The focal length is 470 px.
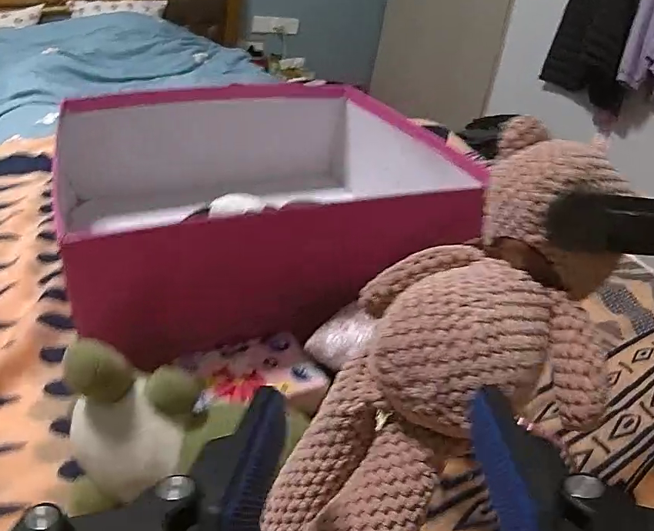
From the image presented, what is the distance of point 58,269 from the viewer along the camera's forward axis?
330 mm

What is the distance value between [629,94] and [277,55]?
67.39 inches

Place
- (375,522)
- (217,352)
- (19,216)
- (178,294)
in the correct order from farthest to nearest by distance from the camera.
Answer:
1. (19,216)
2. (217,352)
3. (178,294)
4. (375,522)

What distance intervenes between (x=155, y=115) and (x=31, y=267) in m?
0.17

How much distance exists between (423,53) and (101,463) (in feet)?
7.89

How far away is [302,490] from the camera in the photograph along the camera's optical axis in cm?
13.6

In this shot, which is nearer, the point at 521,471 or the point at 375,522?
the point at 521,471

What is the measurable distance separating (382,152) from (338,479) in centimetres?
36.1

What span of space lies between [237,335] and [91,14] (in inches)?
76.51

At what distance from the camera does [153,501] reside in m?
0.07

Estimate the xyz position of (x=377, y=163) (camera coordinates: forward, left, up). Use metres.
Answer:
(0.460, -0.049, 0.101)

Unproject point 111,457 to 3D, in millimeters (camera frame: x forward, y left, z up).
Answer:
(178, 95, -81)

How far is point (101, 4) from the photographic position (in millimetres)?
1598

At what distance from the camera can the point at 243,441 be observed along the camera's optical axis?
0.10 m

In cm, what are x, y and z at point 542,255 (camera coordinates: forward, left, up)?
(14.2, -7.0, 0.4)

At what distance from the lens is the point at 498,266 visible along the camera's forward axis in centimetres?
14.6

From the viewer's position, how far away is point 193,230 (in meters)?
0.22

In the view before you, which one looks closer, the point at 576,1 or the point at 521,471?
the point at 521,471

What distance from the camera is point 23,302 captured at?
294 millimetres

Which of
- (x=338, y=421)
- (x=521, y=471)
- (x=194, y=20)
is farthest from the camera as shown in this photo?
(x=194, y=20)

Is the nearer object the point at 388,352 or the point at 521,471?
the point at 521,471

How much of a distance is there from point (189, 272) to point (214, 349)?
0.06 metres

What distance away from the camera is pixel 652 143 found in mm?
1291
